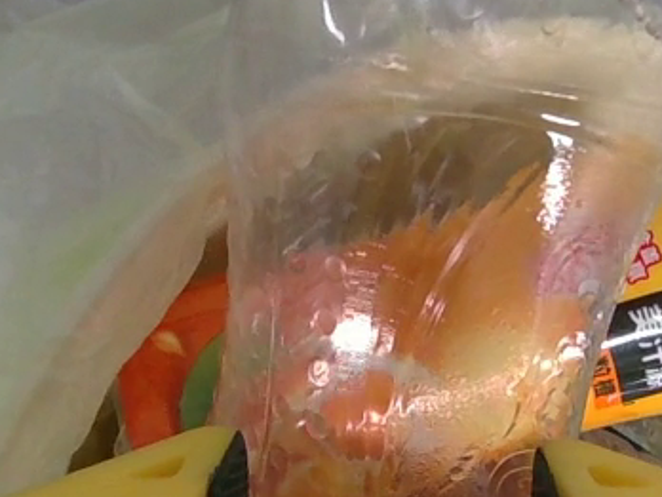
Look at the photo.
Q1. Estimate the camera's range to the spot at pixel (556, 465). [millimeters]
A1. approx. 82 mm

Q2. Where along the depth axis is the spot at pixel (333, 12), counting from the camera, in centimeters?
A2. approx. 14.6 cm

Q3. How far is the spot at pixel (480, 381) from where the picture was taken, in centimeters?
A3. approx. 14.6 cm

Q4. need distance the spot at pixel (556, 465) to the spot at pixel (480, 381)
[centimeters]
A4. approx. 6.4 cm

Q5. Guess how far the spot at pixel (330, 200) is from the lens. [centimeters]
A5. approx. 14.9 cm

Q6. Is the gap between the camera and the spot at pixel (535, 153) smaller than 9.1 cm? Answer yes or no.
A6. no

